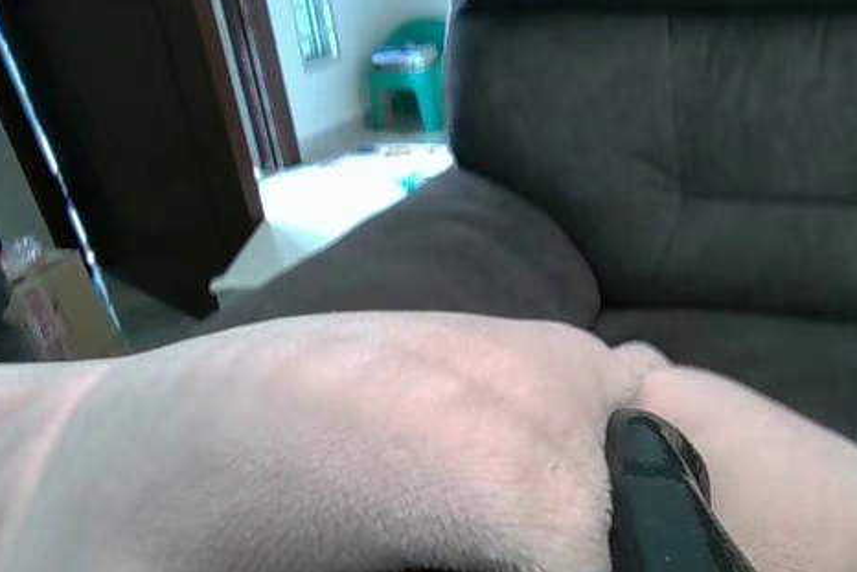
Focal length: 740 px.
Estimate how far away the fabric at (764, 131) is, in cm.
77.8
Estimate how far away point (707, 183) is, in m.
0.813
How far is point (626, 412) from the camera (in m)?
0.092
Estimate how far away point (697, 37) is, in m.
0.796
